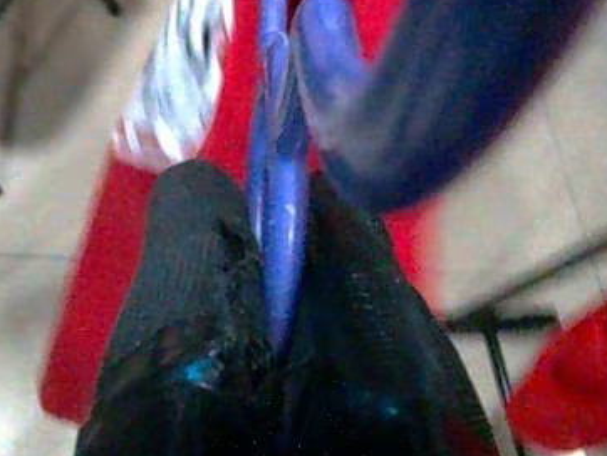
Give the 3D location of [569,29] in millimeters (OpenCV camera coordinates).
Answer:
(21, -16, 55)

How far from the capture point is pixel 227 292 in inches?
2.49

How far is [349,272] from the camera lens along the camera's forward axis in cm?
6.9

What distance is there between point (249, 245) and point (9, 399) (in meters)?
0.882

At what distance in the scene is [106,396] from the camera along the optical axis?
2.35 inches

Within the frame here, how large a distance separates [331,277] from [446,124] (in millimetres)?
20

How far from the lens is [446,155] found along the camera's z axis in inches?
2.30

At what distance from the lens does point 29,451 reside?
0.829 meters

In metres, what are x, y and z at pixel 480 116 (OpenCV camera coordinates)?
(0.014, -0.009, 0.057)

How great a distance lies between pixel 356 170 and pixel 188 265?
0.018 m

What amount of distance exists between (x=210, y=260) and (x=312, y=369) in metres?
0.014

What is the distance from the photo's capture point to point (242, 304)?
0.207 feet

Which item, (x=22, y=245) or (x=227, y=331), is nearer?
(x=227, y=331)

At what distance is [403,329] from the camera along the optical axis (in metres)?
0.065

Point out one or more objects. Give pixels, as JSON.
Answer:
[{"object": "blue hanger", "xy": [280, 66]}]

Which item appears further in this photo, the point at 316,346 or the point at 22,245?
the point at 22,245

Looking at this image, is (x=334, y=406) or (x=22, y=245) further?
(x=22, y=245)

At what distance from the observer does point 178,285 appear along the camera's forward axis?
0.063 meters
